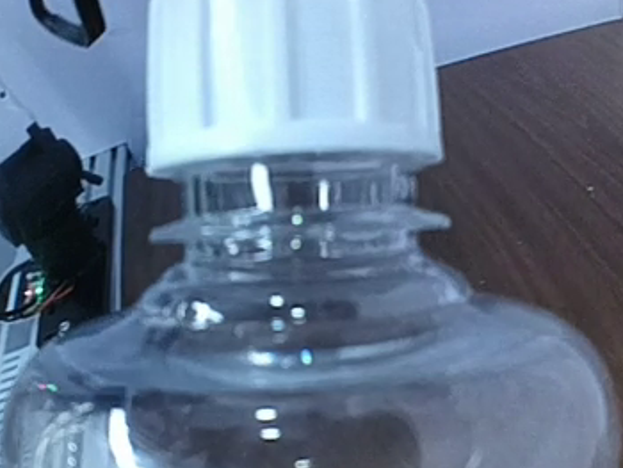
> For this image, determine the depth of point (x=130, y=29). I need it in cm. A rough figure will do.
62 centimeters
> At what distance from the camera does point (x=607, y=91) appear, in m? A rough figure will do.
0.57 meters
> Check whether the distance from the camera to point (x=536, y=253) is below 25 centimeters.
no
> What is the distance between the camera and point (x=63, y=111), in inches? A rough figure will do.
26 inches
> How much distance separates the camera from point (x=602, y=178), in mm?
478 millimeters
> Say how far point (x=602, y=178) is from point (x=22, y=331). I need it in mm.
532 millimeters
